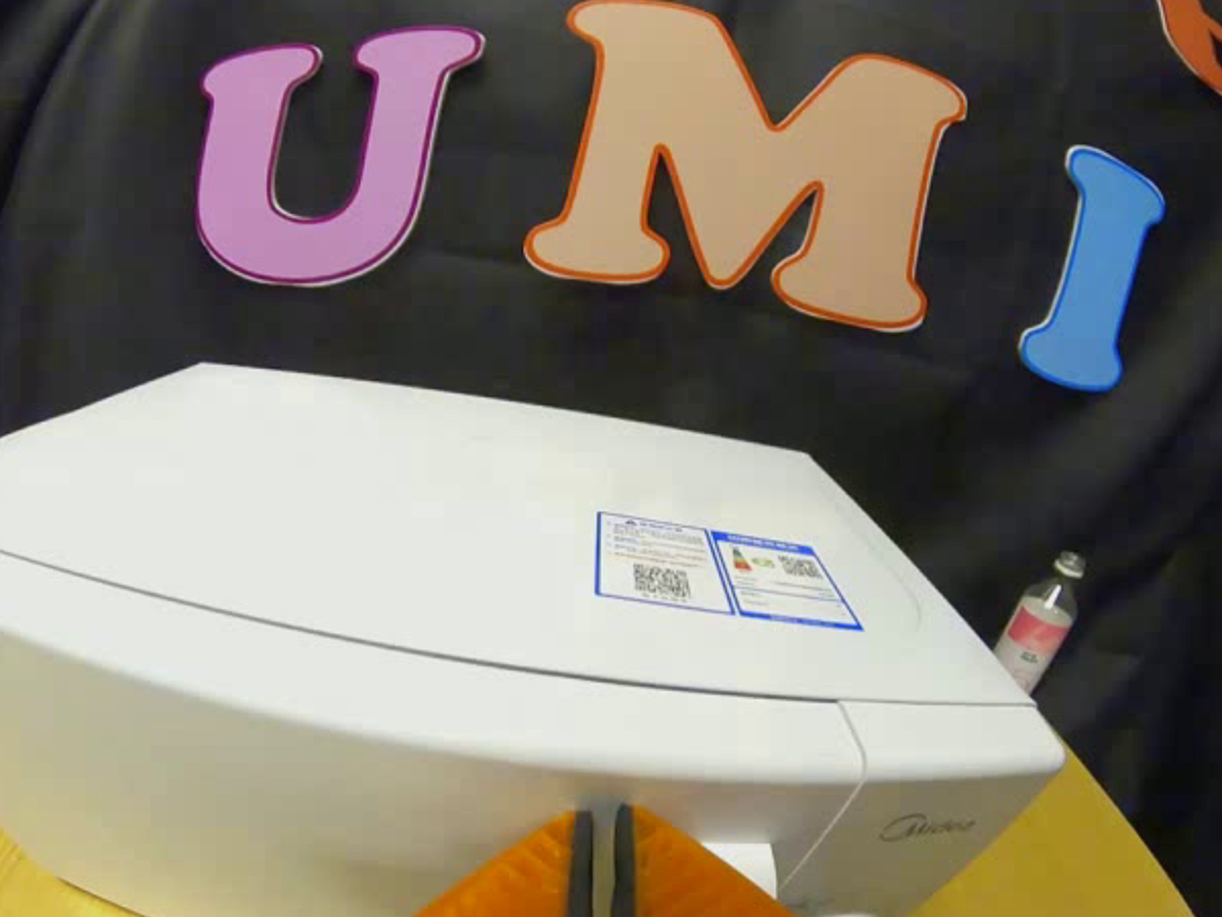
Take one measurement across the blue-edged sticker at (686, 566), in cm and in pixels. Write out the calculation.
Real size ≈ 8.0 cm
Edge pixels: (595, 552), (841, 592)
Apparent size = sqrt((841 - 595)^2 + (592 - 552)^2) = 249 px
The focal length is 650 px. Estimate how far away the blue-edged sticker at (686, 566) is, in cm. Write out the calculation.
Depth = focal length * real size / apparent size = 650 * 8.0 / 249 = 20.9 cm
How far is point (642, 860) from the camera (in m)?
0.110
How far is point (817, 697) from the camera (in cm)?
14.5
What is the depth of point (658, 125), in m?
0.427
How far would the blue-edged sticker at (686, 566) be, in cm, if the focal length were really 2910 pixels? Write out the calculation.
Depth = focal length * real size / apparent size = 2910 * 8.0 / 249 = 93.5 cm
